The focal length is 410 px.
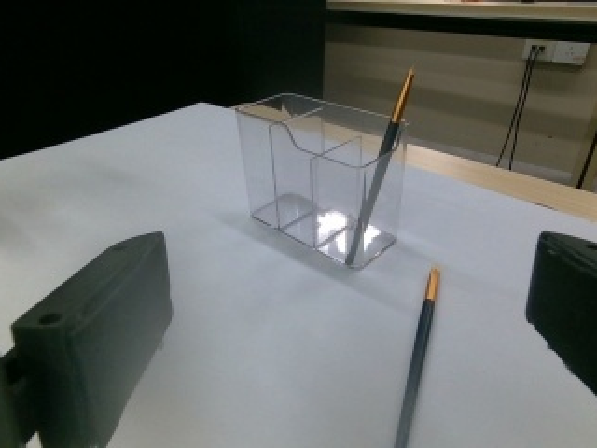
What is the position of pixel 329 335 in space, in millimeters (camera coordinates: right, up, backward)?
(19, -69, -253)

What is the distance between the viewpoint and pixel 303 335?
254 mm

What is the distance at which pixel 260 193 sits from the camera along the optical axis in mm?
348

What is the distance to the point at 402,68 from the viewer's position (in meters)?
1.55

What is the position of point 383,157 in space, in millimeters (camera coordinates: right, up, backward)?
(57, 44, -269)

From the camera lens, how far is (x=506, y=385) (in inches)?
8.44

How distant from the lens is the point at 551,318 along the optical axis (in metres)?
0.08

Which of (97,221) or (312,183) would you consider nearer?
(312,183)

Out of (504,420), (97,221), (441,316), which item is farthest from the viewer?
(97,221)

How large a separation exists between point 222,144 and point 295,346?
351 millimetres

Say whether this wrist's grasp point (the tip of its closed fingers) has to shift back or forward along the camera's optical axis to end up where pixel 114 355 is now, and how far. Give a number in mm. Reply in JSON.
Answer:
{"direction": "back", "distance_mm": 49}

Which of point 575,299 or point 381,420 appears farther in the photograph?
point 381,420

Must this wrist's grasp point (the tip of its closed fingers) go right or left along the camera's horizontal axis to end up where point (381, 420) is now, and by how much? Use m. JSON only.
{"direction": "right", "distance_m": 0.030}

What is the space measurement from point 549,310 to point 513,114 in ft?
4.90

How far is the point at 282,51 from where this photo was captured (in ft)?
4.03

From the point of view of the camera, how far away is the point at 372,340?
0.25 metres

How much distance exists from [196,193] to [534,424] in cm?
34.2

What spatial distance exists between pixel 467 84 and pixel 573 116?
354 mm

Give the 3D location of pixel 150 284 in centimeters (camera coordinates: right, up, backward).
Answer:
(-2.7, -1.1, -7.6)

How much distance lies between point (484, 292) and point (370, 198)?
0.333 ft

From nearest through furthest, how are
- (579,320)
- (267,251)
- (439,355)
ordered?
(579,320) → (439,355) → (267,251)

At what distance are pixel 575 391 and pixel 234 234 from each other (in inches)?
10.29

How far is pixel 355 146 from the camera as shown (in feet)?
1.04

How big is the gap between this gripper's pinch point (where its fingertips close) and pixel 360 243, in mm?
183

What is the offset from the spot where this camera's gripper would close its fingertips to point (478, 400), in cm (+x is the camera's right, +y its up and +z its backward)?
(8.2, -8.6, -9.7)

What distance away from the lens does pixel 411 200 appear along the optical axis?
38.5cm

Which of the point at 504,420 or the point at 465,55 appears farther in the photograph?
the point at 465,55
